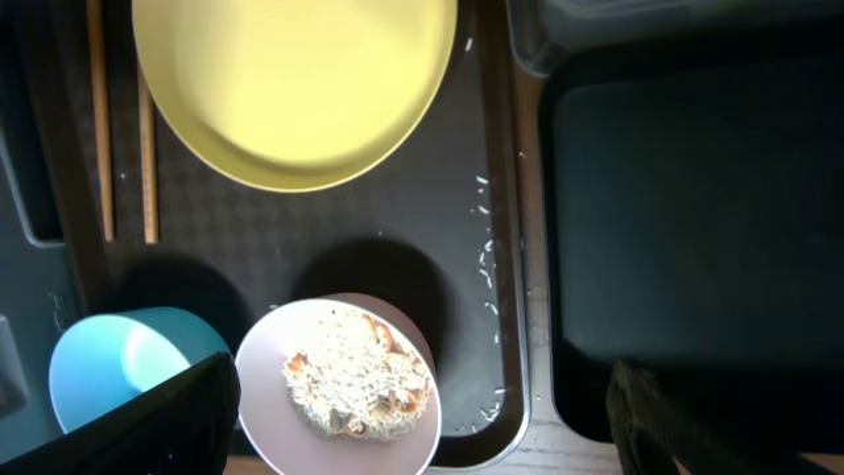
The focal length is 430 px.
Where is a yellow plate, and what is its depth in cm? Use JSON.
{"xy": [294, 81], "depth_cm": 25.0}
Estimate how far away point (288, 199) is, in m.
0.27
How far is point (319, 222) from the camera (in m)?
0.26
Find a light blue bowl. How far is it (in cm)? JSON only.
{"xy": [121, 351], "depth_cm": 30.5}
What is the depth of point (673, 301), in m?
0.23
